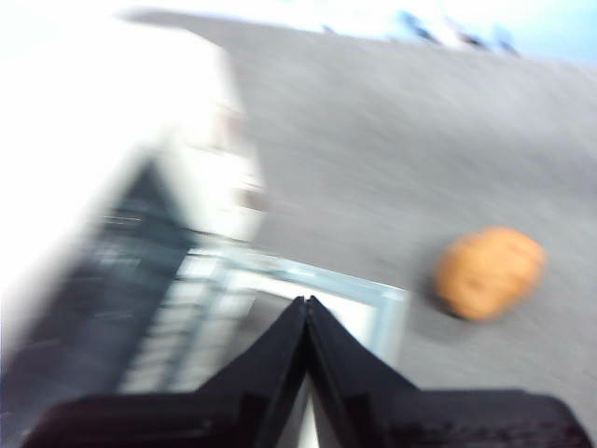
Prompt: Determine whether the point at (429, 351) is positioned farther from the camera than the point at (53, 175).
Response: Yes

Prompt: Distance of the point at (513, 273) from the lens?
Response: 349 millimeters

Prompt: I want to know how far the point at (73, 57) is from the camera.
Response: 297 millimeters

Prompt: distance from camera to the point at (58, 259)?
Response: 204 millimeters

